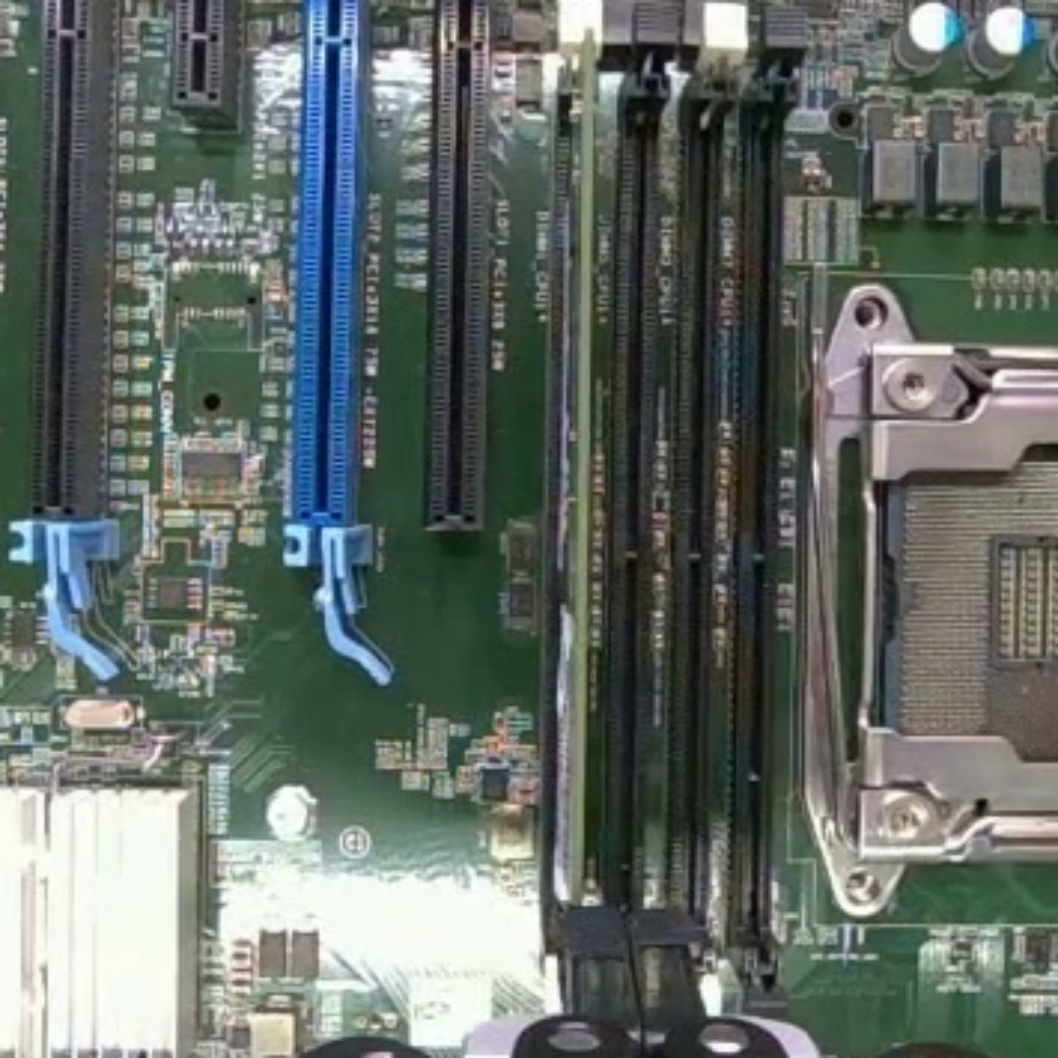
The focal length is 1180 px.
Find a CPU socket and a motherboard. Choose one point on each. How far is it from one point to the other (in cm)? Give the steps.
CPU socket: pixel (1041, 660), depth ≈ 19.1 cm
Motherboard: pixel (412, 377), depth ≈ 19.1 cm
Gap in the image plane ≈ 11.3 cm
Depth gap = 19.1 - 19.1 = 0.0 cm
Total distance = sqrt(gap in the image plane^2 + depth gap^2) = sqrt(11.3^2 + 0.0^2) = 11.3 cm
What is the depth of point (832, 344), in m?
0.192
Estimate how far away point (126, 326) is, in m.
0.189
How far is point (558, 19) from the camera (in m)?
0.193
